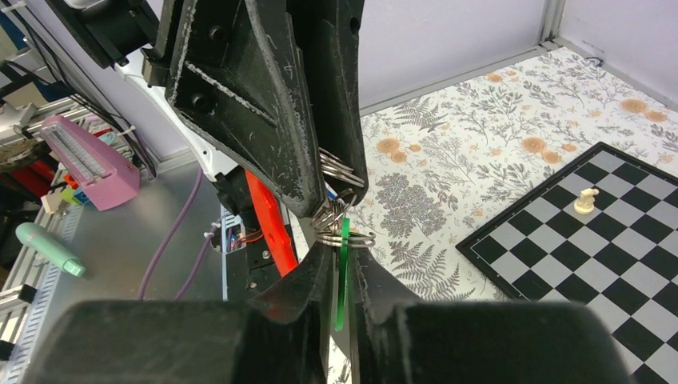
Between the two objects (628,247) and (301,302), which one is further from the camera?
(628,247)

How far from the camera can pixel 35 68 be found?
623mm

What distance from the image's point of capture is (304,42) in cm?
15.7

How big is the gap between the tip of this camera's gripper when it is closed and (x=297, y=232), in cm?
46.6

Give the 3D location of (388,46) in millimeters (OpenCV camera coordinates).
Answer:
(105, -343, 789)

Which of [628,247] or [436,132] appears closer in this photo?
[628,247]

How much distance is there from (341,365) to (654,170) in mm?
539

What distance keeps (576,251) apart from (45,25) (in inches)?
36.09

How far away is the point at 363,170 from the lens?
0.479ft

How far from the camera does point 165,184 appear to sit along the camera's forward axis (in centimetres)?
77.7

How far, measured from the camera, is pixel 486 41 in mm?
839

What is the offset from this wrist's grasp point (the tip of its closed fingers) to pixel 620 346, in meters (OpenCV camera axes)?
(0.309, 0.149, 0.231)

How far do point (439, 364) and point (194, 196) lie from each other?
0.76 meters

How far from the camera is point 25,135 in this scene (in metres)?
1.08

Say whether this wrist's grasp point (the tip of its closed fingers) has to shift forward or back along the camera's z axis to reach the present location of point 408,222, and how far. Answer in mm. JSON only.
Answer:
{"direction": "forward", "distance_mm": 421}

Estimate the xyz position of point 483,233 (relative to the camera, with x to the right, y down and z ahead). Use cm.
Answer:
(20.7, 5.5, 50.6)

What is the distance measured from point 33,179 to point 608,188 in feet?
8.81

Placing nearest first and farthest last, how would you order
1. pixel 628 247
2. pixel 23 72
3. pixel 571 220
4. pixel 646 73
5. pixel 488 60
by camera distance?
pixel 628 247
pixel 571 220
pixel 23 72
pixel 646 73
pixel 488 60

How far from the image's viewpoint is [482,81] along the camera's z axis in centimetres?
76.6

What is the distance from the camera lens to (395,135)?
0.71 m

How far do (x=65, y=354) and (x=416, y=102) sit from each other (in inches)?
31.33

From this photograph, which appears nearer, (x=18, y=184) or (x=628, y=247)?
(x=628, y=247)

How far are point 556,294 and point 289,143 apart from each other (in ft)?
1.45

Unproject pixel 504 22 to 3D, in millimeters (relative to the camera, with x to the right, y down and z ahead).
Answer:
(384, -413, 814)

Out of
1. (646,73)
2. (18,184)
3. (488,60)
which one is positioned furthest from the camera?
(18,184)

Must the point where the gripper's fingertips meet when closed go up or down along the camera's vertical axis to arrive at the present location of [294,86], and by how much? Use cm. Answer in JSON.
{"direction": "up", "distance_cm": 5.8}

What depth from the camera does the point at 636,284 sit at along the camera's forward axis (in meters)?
0.42
